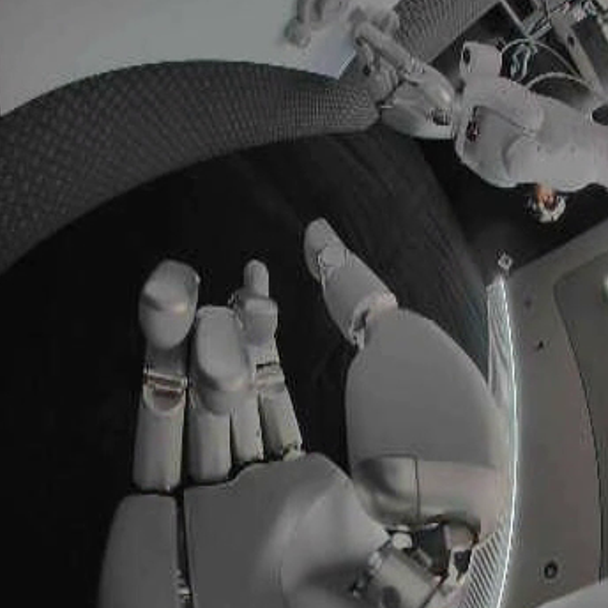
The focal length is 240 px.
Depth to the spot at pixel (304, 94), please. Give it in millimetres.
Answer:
306 millimetres or so.
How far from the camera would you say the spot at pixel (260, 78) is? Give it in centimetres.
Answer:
About 21.9 centimetres from the camera.
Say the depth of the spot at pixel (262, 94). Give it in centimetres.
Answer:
It's about 24.5 centimetres away.
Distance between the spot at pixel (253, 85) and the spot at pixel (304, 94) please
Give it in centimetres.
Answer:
Roughly 11.6 centimetres in a straight line.
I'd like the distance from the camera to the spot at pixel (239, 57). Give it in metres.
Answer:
Looks like 0.172 metres.
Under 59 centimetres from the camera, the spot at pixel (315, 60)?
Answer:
yep
